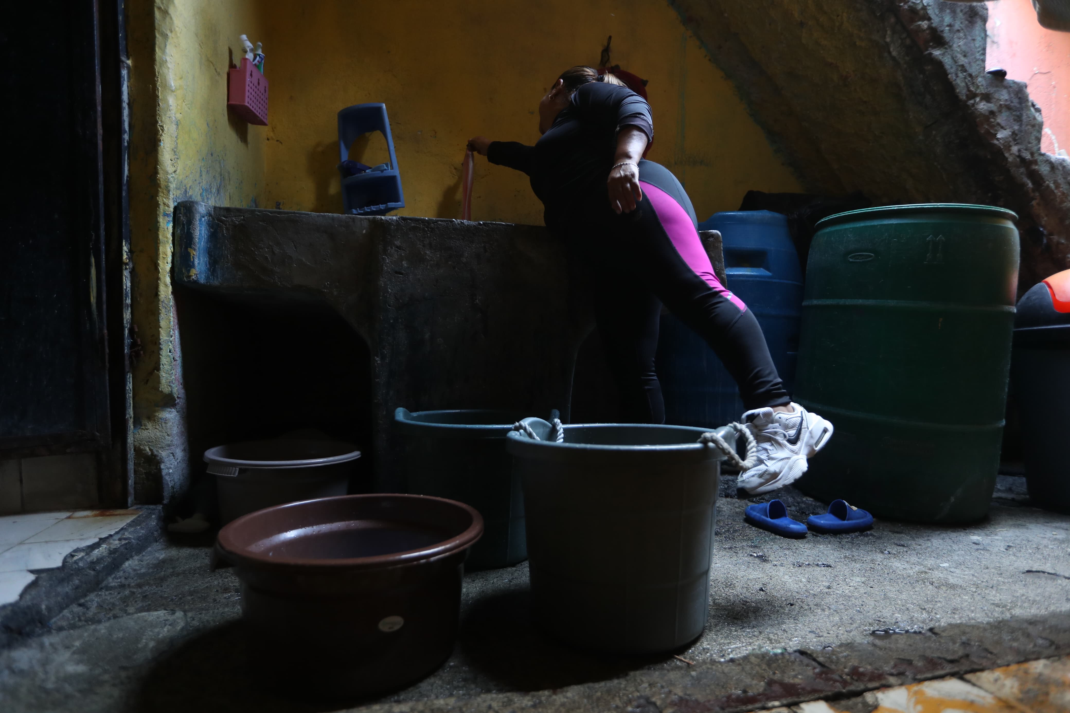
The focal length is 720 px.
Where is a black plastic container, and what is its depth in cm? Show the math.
Position in the image: (351, 589)
Opposite edges: (242, 613), (462, 566)
Span in pixels = √((462 - 242)² + (613 - 566)²) = 225 px
Actual span ≈ 37.3 cm
Depth = focal length · actual span / span in pixels = 720 · 37.3 / 225 = 119.4 cm
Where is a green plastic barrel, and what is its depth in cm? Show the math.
Position in the image: (908, 357)
Opposite edges: (902, 517), (917, 205)
Span in pixels = √((917 - 902)² + (517 - 205)²) = 312 px
Actual span ≈ 91.8 cm
Depth = focal length · actual span / span in pixels = 720 · 91.8 / 312 = 211.8 cm
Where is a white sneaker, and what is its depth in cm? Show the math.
Position in the image: (782, 446)
Opposite edges: (747, 491), (809, 412)
Span in pixels = √((809 - 747)² + (491 - 412)²) = 100 px
Actual span ≈ 23.7 cm
Depth = focal length · actual span / span in pixels = 720 · 23.7 / 100 = 170.6 cm
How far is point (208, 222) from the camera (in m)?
1.972
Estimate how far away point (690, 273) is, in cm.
190.0
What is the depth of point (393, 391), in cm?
202.9
